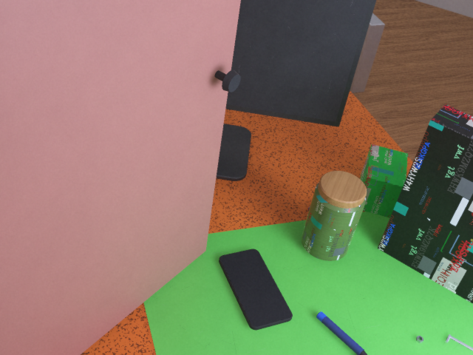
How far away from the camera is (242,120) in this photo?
131.4 centimetres

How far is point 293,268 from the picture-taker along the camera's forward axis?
3.327ft

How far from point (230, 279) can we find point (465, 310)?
388 millimetres

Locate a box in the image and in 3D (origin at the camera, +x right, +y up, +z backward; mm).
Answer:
(383, 179), at (265, -3, -1095)

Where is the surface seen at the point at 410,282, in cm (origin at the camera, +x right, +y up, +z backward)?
(29.3, -17.6, -102.5)

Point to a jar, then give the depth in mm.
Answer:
[333,215], 962 mm

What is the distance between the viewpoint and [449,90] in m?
2.89

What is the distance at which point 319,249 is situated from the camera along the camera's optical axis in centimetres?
101.7

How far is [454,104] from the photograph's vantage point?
279.9cm

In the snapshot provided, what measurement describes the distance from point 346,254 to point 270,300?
177mm

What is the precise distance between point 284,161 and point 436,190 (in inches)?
14.15

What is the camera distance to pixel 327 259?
40.45 inches

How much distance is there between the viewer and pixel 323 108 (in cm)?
113.0

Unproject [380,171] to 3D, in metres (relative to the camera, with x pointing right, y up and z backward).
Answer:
(0.264, 0.011, -1.112)

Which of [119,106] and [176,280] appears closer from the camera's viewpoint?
[119,106]

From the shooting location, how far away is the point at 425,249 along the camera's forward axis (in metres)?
1.01

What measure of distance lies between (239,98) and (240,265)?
321 mm

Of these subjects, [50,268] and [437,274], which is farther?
[437,274]
